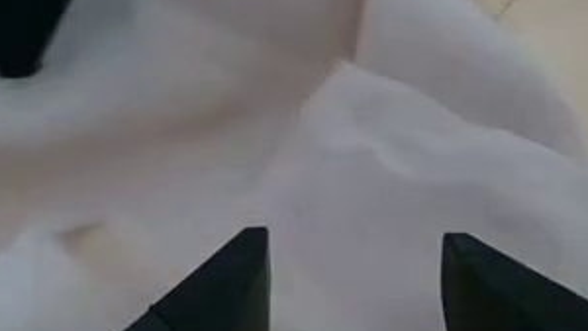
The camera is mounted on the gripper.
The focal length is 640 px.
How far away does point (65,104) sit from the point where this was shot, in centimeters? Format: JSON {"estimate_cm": 18.6}
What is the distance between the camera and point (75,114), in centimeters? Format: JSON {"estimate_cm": 18.6}
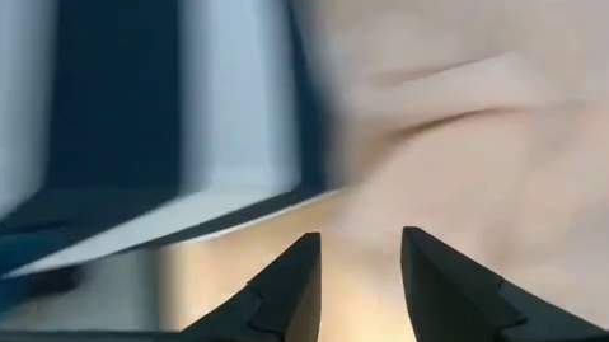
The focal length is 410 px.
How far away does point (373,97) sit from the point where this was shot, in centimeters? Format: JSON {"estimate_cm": 30.5}
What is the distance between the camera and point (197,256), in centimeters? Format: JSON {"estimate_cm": 41.4}
